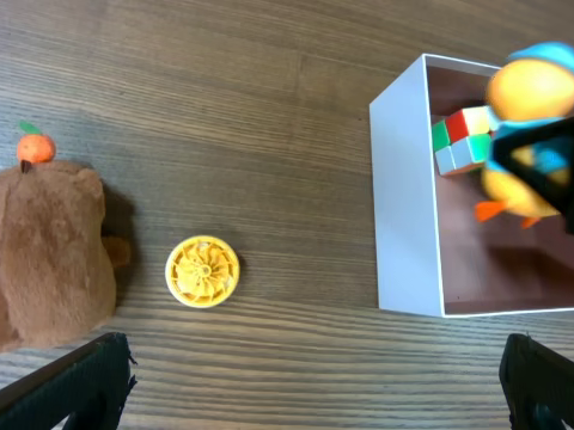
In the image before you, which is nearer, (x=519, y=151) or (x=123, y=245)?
(x=519, y=151)

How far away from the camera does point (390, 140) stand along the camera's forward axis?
314mm

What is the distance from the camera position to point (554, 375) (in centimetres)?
7.0

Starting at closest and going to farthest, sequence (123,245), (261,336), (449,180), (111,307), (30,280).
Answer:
(30,280) → (111,307) → (123,245) → (261,336) → (449,180)

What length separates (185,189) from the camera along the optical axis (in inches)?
12.26

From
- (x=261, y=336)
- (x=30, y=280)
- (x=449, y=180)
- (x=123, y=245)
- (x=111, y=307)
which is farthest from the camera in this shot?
(x=449, y=180)

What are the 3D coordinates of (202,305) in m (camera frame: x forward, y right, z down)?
(0.278, -0.059, 0.063)

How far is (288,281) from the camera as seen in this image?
0.319 metres

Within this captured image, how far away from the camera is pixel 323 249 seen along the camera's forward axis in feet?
1.084

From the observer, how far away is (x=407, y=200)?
0.938ft

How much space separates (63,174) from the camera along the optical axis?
242mm

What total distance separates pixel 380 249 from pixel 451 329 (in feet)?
0.348

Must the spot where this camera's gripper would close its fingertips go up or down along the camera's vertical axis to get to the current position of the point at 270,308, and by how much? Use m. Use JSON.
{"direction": "down", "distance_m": 0.041}

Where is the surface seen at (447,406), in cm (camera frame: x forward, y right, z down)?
(33.5, 14.4, 17.2)

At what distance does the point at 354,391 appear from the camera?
0.317 metres

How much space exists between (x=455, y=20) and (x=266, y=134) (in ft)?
0.845

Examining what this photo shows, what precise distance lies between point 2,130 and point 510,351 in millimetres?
335

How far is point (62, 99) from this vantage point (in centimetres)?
30.1

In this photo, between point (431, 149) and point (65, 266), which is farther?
point (431, 149)

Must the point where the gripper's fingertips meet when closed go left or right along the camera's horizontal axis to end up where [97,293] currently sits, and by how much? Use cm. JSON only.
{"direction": "left", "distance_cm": 11.5}

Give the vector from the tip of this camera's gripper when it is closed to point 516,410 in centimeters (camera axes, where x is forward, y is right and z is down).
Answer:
(-1.0, 4.6, 1.1)

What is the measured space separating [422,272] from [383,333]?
3.56 inches

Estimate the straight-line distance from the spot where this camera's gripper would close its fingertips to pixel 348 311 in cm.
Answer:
24.1

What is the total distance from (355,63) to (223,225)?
20.0 cm

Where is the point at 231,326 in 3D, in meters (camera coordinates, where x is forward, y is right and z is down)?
(0.303, -0.042, 0.086)

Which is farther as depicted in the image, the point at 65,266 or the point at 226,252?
the point at 226,252

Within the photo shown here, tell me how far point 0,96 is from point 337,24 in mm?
283
